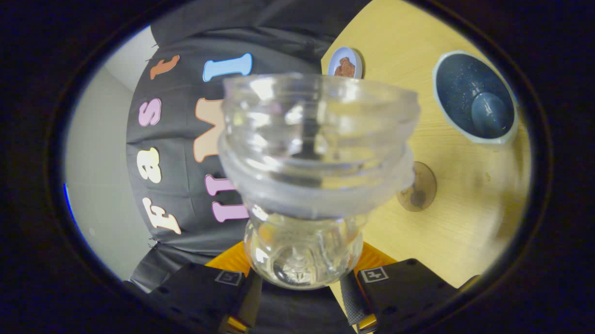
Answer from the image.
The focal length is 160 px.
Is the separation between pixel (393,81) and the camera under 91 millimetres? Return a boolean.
False
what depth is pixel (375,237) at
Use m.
0.290 metres.
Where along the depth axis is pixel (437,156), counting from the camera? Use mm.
159 millimetres.
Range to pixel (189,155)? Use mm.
667 millimetres.
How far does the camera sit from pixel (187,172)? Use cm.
67.6 centimetres.
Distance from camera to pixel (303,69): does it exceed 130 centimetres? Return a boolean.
False
